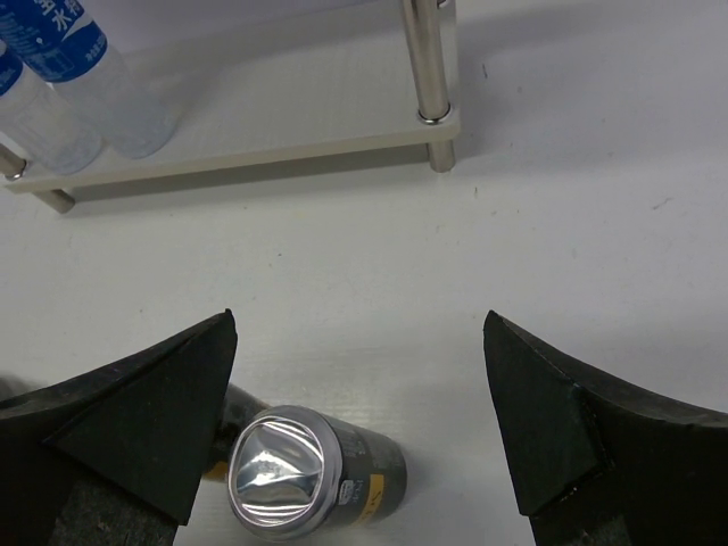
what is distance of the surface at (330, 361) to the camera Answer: Estimated at 0.369 m.
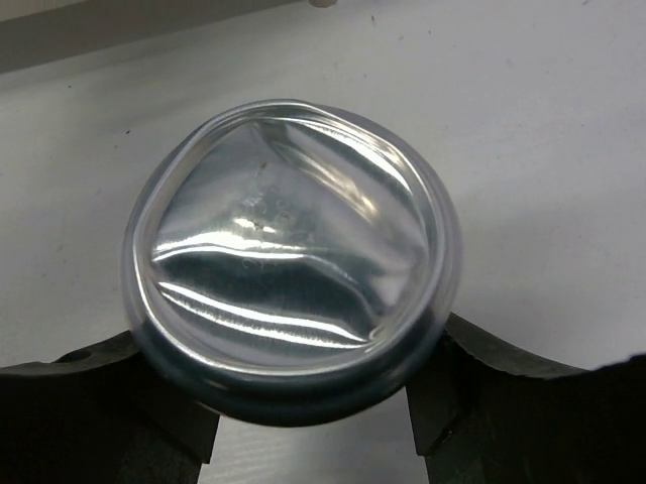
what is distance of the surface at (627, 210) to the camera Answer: Estimated at 0.208 m.
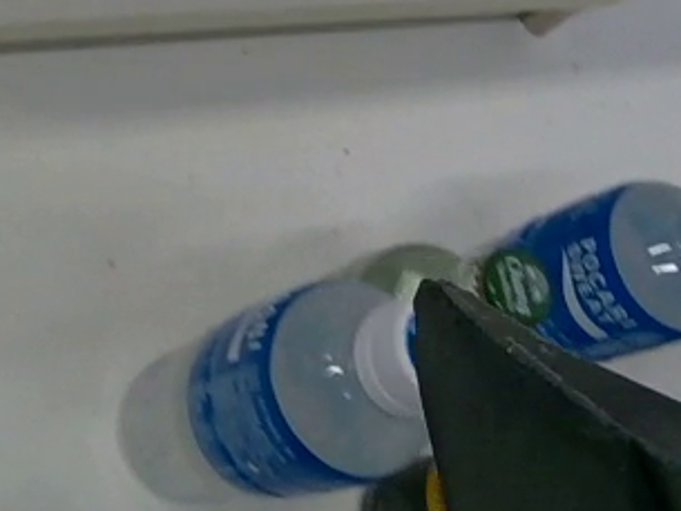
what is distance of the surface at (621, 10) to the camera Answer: Estimated at 0.632 m.
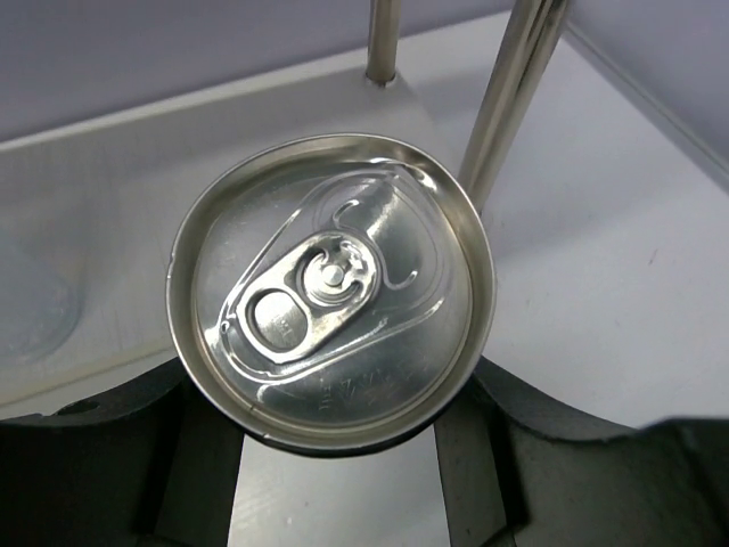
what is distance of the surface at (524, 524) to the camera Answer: Estimated at 0.065 m.
